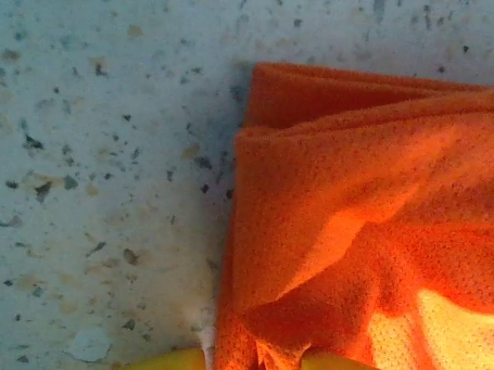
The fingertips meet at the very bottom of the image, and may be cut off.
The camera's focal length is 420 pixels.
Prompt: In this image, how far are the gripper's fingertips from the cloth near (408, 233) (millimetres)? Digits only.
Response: 46

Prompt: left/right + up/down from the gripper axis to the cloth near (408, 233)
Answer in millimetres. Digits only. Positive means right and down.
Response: 34, -29

